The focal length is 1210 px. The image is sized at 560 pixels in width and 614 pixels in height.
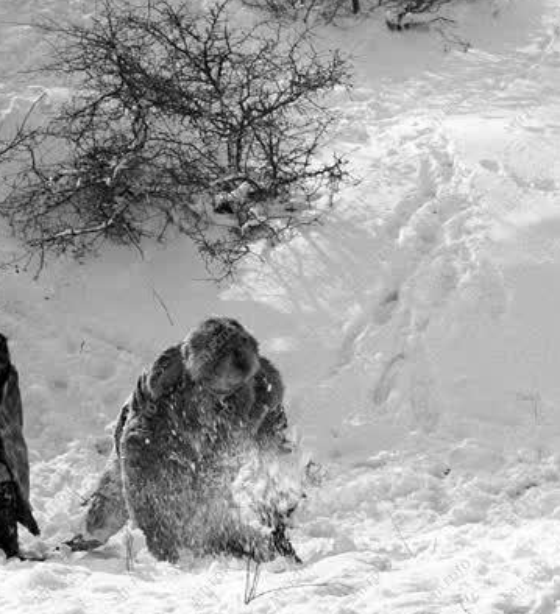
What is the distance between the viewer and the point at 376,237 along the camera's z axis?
11.0 meters

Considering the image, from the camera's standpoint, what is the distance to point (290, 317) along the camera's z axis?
10538 millimetres

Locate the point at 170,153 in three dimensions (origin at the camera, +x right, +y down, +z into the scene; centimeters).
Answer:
(-107, -151, 1184)

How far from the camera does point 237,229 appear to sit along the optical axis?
11622mm

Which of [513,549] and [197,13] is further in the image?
[197,13]

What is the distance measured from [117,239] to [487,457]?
461 cm

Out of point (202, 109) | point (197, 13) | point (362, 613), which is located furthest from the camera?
point (197, 13)

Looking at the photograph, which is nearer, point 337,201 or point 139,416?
point 139,416

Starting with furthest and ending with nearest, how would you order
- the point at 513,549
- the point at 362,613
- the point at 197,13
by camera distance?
the point at 197,13, the point at 513,549, the point at 362,613

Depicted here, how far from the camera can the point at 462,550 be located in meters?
6.14

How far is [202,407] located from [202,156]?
20.2 feet

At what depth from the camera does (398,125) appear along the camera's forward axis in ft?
40.9

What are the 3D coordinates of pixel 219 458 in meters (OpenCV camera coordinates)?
(-0.31, 0.77, 6.18)

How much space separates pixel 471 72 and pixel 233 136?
3249mm

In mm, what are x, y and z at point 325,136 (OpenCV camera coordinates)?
(461, -1750, 12452)

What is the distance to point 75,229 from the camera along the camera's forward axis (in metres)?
11.7

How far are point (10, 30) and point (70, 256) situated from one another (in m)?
3.95

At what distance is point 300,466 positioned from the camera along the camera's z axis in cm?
855

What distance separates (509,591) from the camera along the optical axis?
432 centimetres

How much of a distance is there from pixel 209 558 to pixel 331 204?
5954 mm

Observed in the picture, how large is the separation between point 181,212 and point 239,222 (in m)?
0.58

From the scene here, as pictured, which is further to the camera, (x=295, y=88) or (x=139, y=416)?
(x=295, y=88)

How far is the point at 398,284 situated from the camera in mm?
10476
